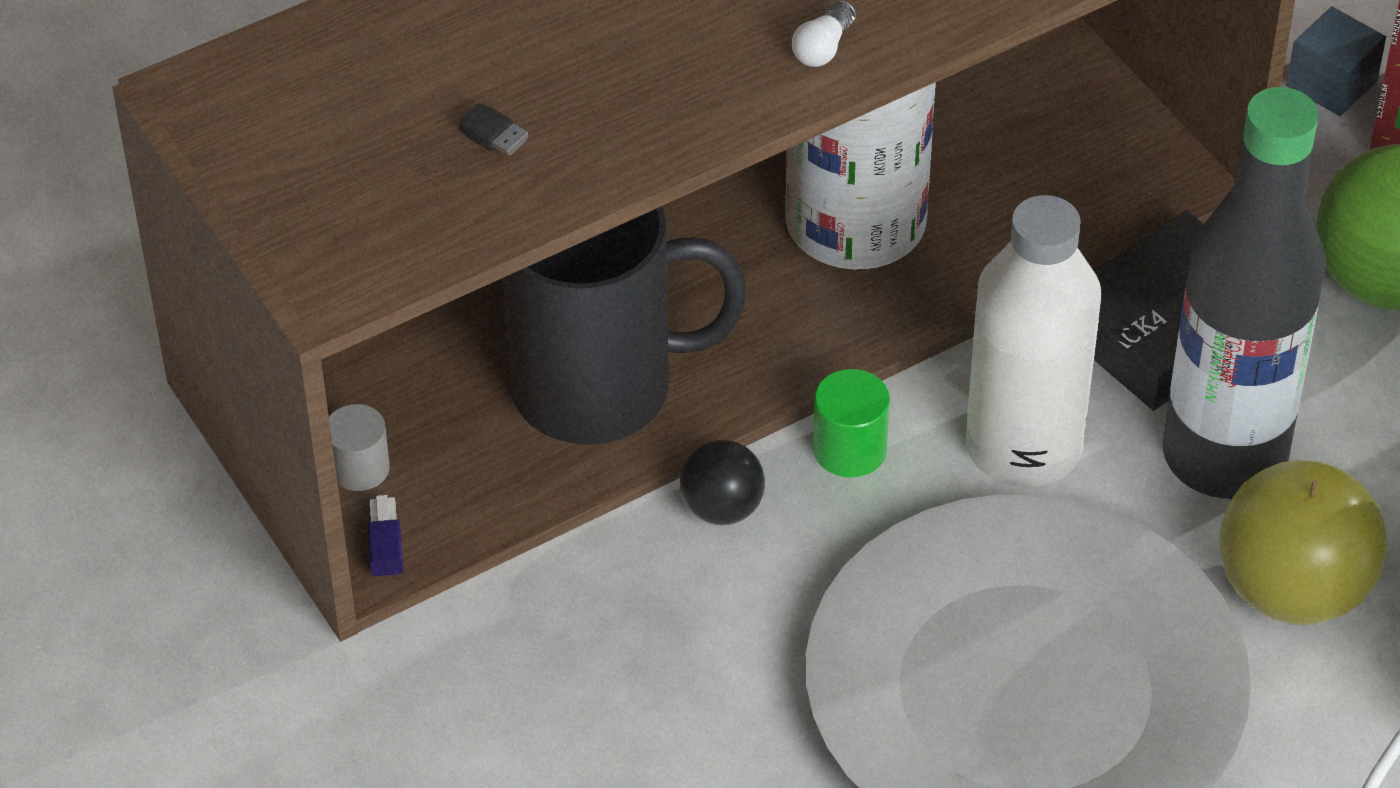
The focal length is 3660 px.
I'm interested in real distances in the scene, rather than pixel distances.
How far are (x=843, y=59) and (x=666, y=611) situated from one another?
0.267m

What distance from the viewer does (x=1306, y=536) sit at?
1624 millimetres

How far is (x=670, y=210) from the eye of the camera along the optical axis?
182.5 centimetres

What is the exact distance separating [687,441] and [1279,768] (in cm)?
31.9

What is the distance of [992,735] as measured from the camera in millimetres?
1631

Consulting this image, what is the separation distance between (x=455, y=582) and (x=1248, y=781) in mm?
372

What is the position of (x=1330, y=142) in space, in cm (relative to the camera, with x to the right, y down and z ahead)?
(32.1, -12.8, 186.4)

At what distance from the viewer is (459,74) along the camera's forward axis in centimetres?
161.4

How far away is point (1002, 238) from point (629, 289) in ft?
0.795

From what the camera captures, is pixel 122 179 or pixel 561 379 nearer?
pixel 561 379

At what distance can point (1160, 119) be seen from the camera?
1863 millimetres

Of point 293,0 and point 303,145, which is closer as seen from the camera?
point 303,145

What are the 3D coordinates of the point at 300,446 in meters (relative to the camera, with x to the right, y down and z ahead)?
(-0.173, 0.023, 1.579)

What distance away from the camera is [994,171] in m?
1.841

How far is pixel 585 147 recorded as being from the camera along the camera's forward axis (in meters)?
1.586

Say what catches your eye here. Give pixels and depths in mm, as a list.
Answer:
- bottle [1033,349]: 1647 mm
- ball [722,482]: 1682 mm

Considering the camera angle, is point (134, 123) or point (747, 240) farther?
point (747, 240)

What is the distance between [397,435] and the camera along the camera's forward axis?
173.5cm
